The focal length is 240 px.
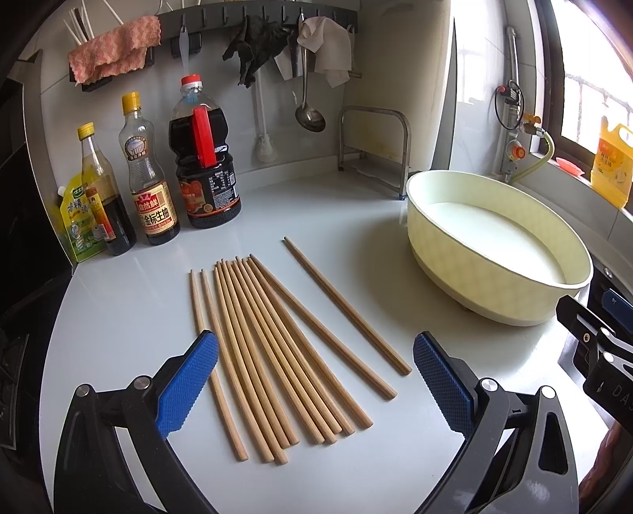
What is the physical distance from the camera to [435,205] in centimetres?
36.2

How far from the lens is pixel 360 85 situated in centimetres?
42.5

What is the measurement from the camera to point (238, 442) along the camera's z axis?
0.135 meters

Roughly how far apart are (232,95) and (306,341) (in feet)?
1.546

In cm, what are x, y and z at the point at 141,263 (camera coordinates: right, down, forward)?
(-28.1, 0.0, 31.5)

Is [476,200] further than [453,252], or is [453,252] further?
[476,200]

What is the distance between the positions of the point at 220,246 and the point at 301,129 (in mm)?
337

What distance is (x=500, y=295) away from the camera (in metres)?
0.171

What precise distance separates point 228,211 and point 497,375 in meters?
0.433

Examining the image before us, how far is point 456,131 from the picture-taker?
1.180 feet

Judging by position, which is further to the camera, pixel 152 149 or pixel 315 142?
pixel 315 142

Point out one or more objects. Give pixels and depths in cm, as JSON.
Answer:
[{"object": "light wooden chopsticks", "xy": [273, 356], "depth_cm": 19.3}]

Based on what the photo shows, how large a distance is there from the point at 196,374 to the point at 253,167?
49.0cm

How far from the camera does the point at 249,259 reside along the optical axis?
303mm

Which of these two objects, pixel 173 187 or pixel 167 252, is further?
pixel 173 187

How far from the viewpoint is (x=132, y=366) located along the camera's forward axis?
17.9 cm

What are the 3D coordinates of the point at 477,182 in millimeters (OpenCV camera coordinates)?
(287, -147, 346)

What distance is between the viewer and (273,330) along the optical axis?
21.5 cm
